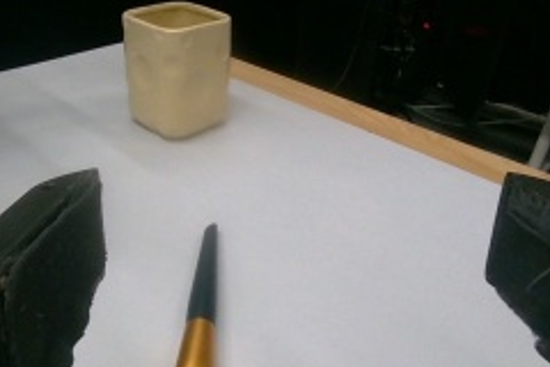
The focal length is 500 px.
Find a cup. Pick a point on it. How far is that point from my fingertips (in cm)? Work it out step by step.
Where the fingertips would meet: pixel (285, 205), depth ≈ 11.2 cm
Cup: pixel (175, 33), depth ≈ 42.0 cm
Forward = object depth − fingertip depth = 42.0 − 11.2 = 30.8 cm
Right of the fingertips ≈ -6.9 cm
Down from the fingertips ≈ -12.7 cm
Distance = √(forward² + right² + down²) = √(30.8² + (-6.9)² + (-12.7)²) = 34.0 cm
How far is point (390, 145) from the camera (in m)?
0.497
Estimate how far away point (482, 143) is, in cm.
185.3
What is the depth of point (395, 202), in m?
0.412
